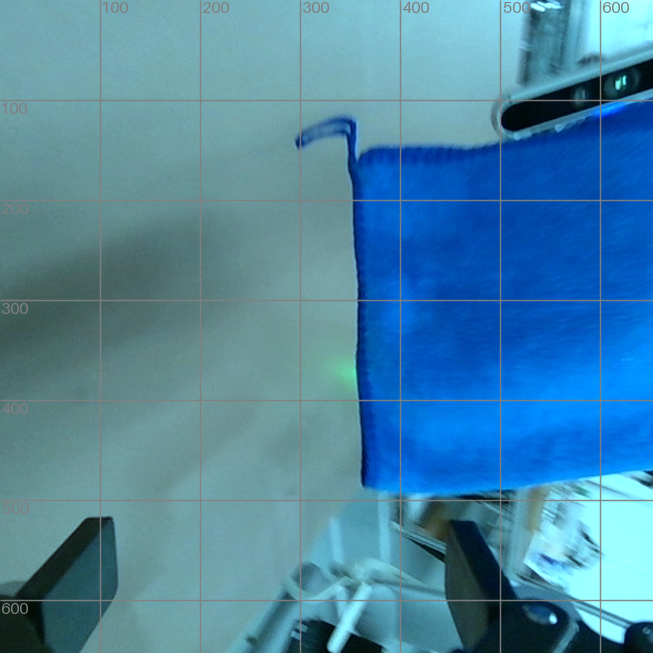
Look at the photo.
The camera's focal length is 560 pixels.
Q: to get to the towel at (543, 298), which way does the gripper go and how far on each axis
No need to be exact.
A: 9 cm to the right; 7 cm up; 4 cm forward
